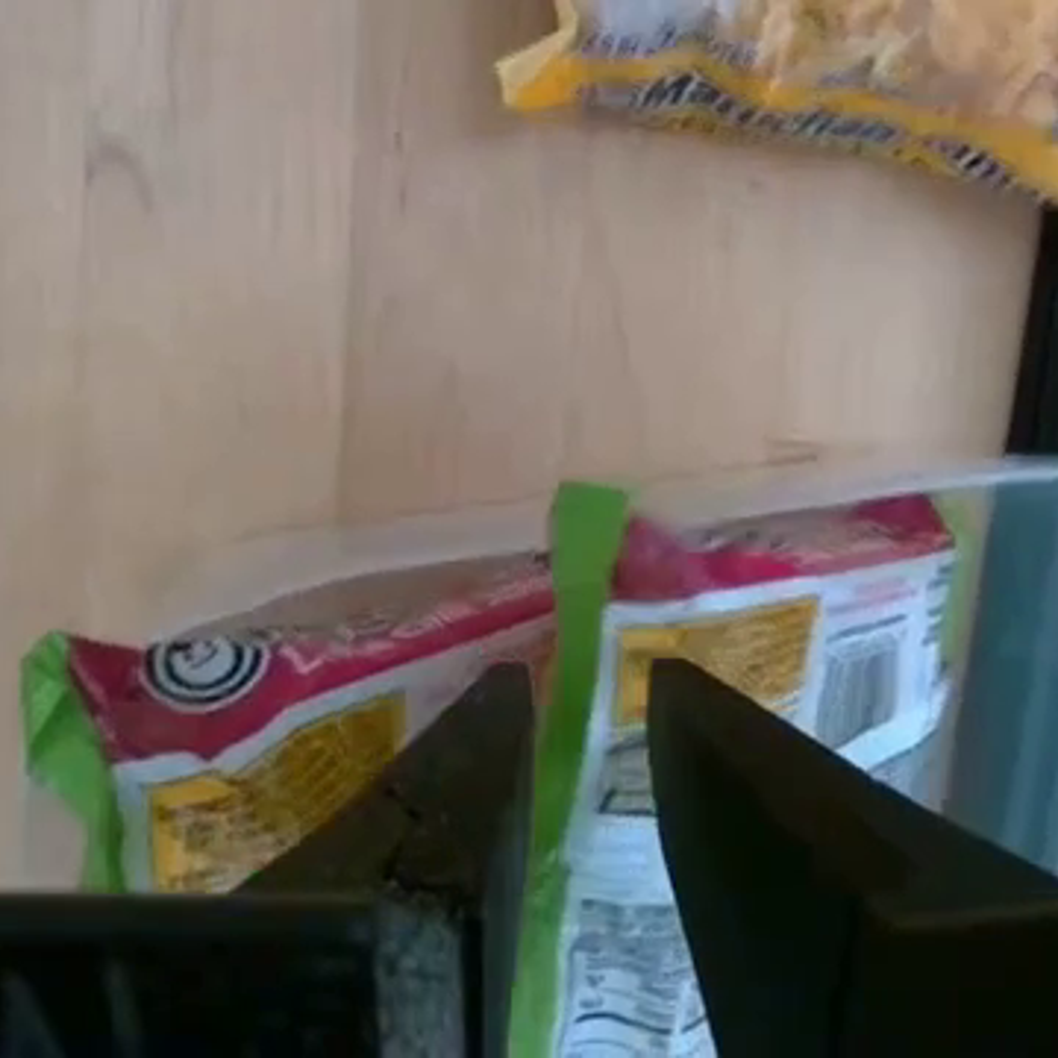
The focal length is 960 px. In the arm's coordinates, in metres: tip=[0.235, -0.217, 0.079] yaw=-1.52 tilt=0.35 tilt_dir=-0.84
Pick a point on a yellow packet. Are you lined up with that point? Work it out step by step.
Yellow packet: pixel (1000, 92)
Going straight down, the gripper lands at: (569, 688)
Gap right in the image ≈ 0.101 m
Gap up in the image ≈ 0.090 m
Image right, in the arm's axes = (cos(yaw), sin(yaw)) = (cos(-1.52), sin(-1.52)) = (0.051, -0.999)
Image up, in the arm's axes = (-sin(yaw), cos(yaw)) = (0.999, 0.051)
Move = gap right × image right + gap up × image up = 0.101 × (0.051, -0.999) + 0.090 × (0.999, 0.051) = (0.095, -0.096) m
Goal = tip + move = (0.235, -0.217) + (0.095, -0.096) = (0.330, -0.313) m
Length of the move = √(0.095² + (-0.096)²) = 0.135 m
Lined up (within 0.02 m)? 0.135 ≥ 0.02, so no
